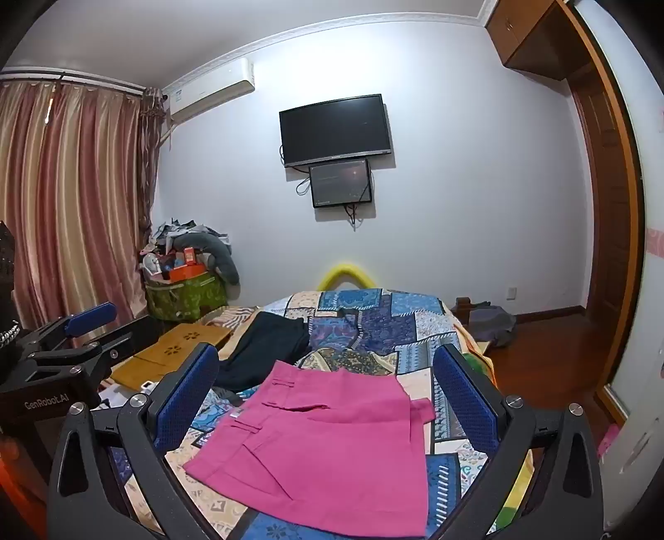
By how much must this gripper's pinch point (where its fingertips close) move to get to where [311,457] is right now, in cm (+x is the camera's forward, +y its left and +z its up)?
(15.6, 1.9, -21.1)

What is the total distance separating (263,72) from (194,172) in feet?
3.466

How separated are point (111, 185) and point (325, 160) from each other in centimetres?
175.1

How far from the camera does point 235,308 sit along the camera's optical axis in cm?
140.2

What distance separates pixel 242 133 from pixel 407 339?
6.204 feet

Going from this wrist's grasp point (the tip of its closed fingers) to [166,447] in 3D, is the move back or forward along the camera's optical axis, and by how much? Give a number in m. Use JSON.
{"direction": "back", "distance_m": 0.069}

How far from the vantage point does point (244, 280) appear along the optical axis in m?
2.048

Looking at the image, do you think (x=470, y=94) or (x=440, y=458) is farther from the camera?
(x=470, y=94)

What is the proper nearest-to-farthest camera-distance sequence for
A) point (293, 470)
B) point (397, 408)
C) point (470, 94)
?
1. point (293, 470)
2. point (397, 408)
3. point (470, 94)

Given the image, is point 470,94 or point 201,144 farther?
point 201,144

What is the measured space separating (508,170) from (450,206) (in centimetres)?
57.4

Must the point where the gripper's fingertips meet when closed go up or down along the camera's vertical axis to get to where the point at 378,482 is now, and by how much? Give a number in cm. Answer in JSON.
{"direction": "down", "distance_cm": 22.8}

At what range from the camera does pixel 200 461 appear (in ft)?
0.834

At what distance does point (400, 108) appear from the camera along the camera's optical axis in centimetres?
144.7

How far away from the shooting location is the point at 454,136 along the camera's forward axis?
1412mm

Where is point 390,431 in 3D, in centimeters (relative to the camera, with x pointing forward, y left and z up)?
(35.9, -10.9, -25.7)

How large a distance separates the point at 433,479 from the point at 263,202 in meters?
1.904

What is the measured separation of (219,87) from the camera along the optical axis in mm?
1532

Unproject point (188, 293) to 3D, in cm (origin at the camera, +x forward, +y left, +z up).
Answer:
(165.4, 97.6, -12.8)

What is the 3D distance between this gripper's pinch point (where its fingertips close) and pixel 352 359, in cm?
58.2

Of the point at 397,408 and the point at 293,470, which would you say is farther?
the point at 397,408

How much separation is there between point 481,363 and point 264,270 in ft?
5.626

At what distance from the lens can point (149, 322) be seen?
0.131 metres

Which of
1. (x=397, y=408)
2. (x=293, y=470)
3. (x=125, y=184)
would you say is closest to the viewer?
(x=293, y=470)

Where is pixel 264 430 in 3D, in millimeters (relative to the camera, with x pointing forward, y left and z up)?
(336, 93, -237)

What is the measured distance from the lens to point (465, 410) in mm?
83

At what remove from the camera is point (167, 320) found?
1.770 m
